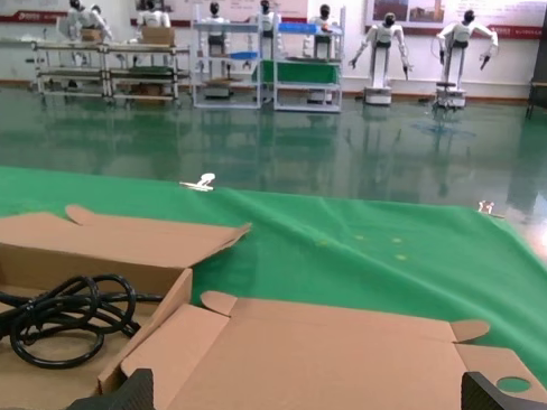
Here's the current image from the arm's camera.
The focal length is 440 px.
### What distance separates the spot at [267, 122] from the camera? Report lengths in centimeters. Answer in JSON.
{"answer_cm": 514.5}

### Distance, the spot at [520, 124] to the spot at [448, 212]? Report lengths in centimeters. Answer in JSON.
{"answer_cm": 520.2}

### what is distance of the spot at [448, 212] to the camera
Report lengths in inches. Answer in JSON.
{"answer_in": 31.8}

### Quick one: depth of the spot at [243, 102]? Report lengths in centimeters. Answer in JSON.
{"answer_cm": 589.2}

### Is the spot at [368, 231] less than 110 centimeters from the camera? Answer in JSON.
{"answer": true}

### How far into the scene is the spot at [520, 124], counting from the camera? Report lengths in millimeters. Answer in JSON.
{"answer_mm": 5161}

